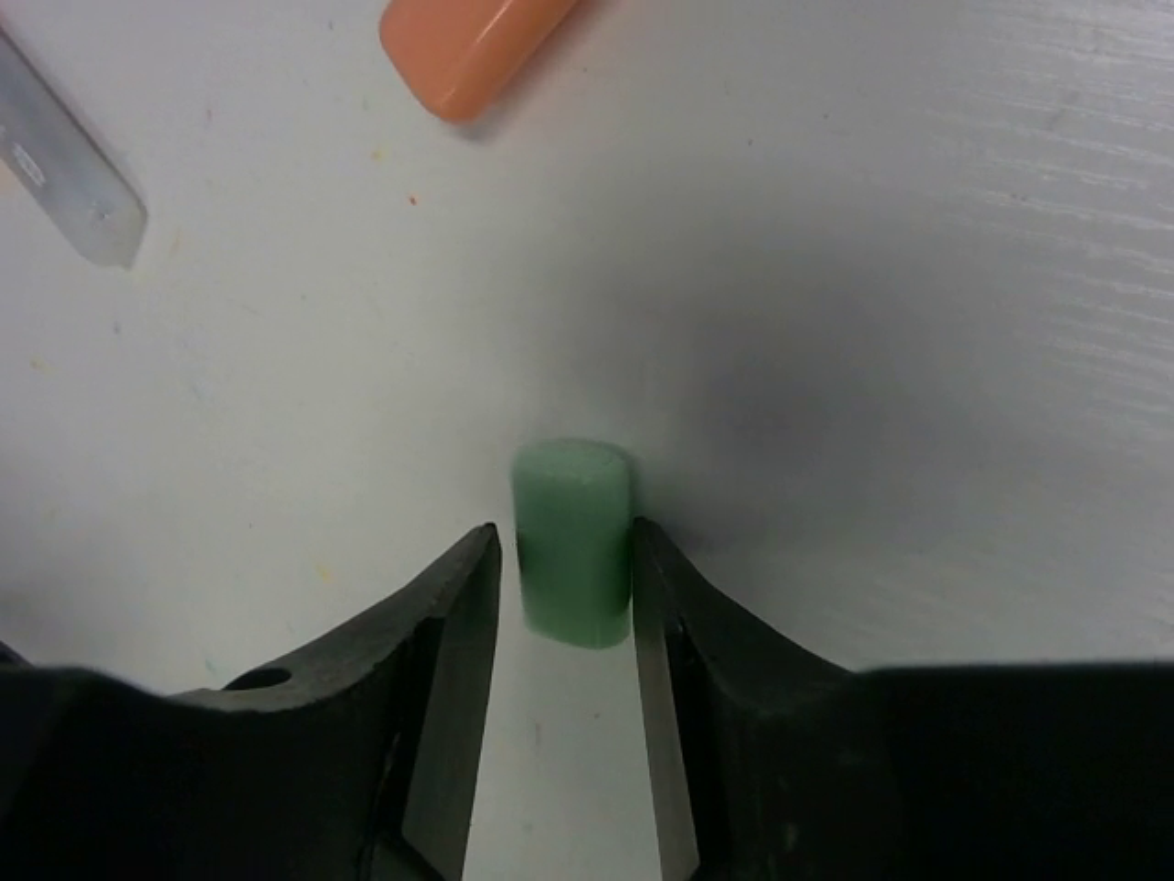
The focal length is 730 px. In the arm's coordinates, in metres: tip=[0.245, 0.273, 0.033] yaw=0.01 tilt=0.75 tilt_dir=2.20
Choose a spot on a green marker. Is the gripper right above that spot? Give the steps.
Green marker: at (573, 485)
Where the gripper would land: (566, 538)
Error right in the image ≈ 0.002 m
Error up in the image ≈ 0.012 m
Image right, in the arm's axes = (cos(yaw), sin(yaw)) = (cos(0.01), sin(0.01)) = (1.000, 0.010)
Image up, in the arm's axes = (-sin(yaw), cos(yaw)) = (-0.010, 1.000)
Move = error right × image right + error up × image up = 0.002 × (1.000, 0.010) + 0.012 × (-0.010, 1.000) = (0.002, 0.012) m
Goal = tip + move = (0.245, 0.273) + (0.002, 0.012) = (0.247, 0.285) m
Distance to move = √(0.002² + 0.012²) = 0.012 m
Lined up (within 0.02 m)? 0.012 < 0.02, so yes
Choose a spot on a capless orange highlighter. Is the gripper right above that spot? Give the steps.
Capless orange highlighter: at (454, 50)
Where the gripper would land: (566, 538)
Error right in the image ≈ -0.012 m
Error up in the image ≈ 0.090 m
Image right, in the arm's axes = (cos(yaw), sin(yaw)) = (cos(0.01), sin(0.01)) = (1.000, 0.010)
Image up, in the arm's axes = (-sin(yaw), cos(yaw)) = (-0.010, 1.000)
Move = error right × image right + error up × image up = -0.012 × (1.000, 0.010) + 0.090 × (-0.010, 1.000) = (-0.013, 0.090) m
Goal = tip + move = (0.245, 0.273) + (-0.013, 0.090) = (0.232, 0.363) m
Distance to move = √((-0.013)² + 0.090²) = 0.091 m
Lined up (within 0.02 m)? 0.091 ≥ 0.02, so no
